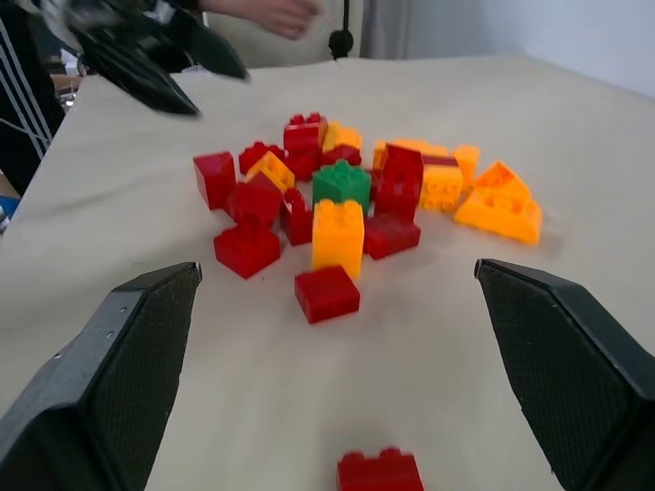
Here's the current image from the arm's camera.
Operator: I need to know if the green block at (342,185) is closer than 20 centimeters to the camera. (Y/N)
Robot: N
Operator: Estimate how far from the lens pixel (273,279) is. Measure in centimetres. No need to be exact. Leave out the unit.
Robot: 27
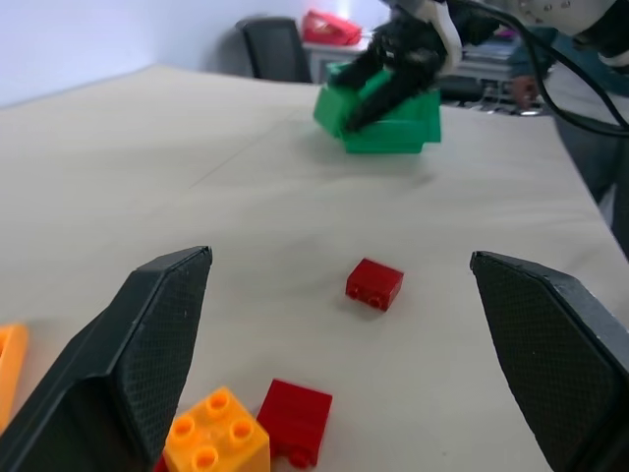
Operator: I need to know if pixel (184,72) is closer than 30 centimeters to the camera. (Y/N)
Robot: N
Operator: Estimate how far from the lens pixel (35,352) is. Measure in centimetres. No need to be exact. Leave out the unit.
Robot: 21
